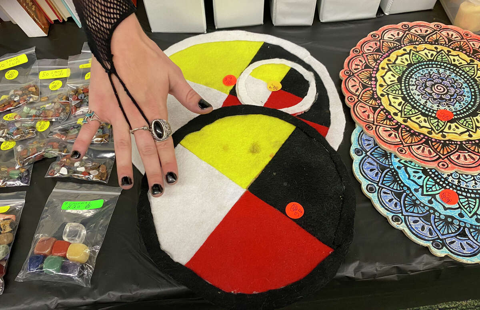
Prompt: Tell me the distance from the camera to the yellow felt quadrant @ column 239, row 145.
A. 36.9 centimeters B. 55.6 centimeters C. 83.8 centimeters D. 24.5 centimeters
Response: A.

Prompt: Tell me the distance from the camera to the white felt quadrant @ column 191, row 206.
A. 60.9 centimeters B. 34.2 centimeters
Response: B.

Prompt: What's the camera's distance to the red felt quadrant @ column 257, row 250?
A. 65.0 centimeters B. 32.2 centimeters
Response: B.

Prompt: Can you tell how far pixel column 86, row 133 is from the camera?
A. 18.4 centimeters B. 34.9 centimeters
Response: B.

